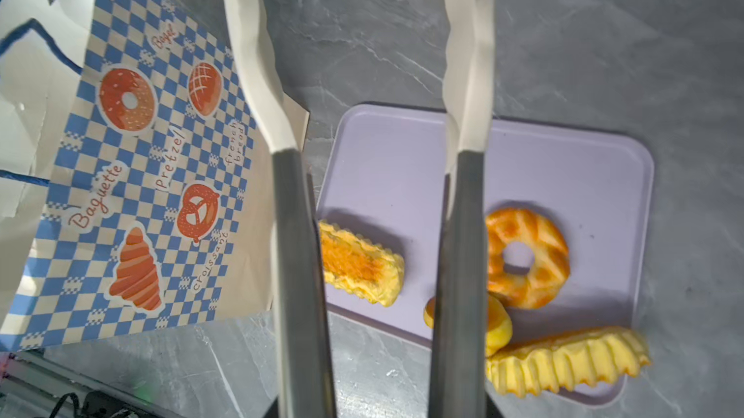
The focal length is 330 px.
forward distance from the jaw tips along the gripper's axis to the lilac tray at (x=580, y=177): 28.3 cm.
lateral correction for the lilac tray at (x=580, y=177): Right.
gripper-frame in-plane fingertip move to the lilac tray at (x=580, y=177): Right by 23.1 cm, down by 6.3 cm.
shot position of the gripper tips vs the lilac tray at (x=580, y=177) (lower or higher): Lower.
